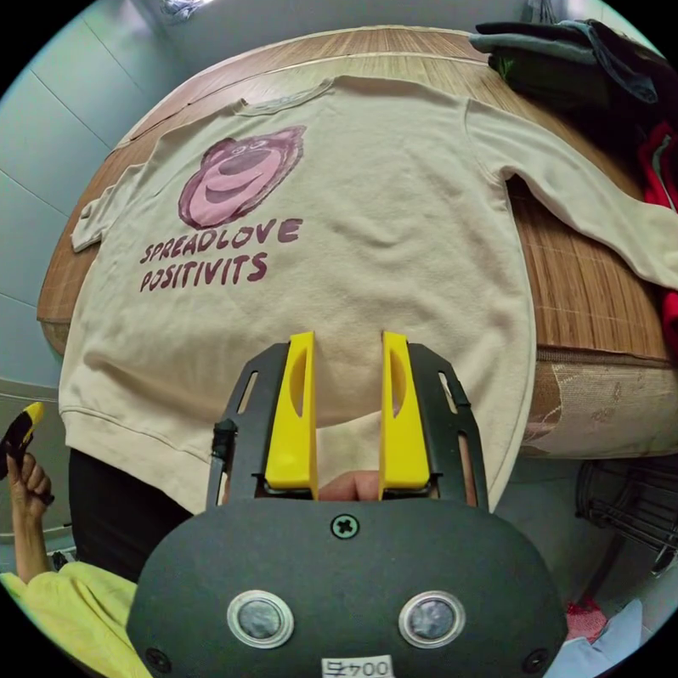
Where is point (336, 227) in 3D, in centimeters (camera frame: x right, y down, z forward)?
(-0.3, -9.3, 18.6)

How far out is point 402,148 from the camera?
198 mm

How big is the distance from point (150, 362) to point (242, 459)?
0.22m

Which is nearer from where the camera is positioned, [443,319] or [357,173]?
[443,319]

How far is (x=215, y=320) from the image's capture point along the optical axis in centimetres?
18.8

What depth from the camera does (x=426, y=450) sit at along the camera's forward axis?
6.6cm

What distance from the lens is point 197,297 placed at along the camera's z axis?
0.652ft

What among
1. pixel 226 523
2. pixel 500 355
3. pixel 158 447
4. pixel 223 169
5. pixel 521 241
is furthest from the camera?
pixel 223 169

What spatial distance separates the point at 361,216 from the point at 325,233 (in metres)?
0.03

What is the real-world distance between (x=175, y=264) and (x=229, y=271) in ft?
0.28

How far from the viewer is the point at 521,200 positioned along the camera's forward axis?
16.3cm

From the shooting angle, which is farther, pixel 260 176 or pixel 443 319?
pixel 260 176

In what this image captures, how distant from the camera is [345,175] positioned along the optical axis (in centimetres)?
20.0

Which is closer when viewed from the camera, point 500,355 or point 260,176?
point 500,355

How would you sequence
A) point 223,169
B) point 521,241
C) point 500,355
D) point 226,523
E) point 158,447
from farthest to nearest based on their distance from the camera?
1. point 223,169
2. point 158,447
3. point 521,241
4. point 500,355
5. point 226,523

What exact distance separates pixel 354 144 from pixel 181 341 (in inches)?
10.69

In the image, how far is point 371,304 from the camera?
6.42 inches

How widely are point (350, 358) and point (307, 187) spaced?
0.17m

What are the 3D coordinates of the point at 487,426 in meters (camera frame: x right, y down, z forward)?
(0.087, 0.051, 0.117)

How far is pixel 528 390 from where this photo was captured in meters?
0.11

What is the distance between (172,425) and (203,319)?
4.45 inches

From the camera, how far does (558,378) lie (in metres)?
0.13

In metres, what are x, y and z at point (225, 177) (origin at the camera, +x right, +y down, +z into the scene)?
(-0.143, -0.201, 0.239)
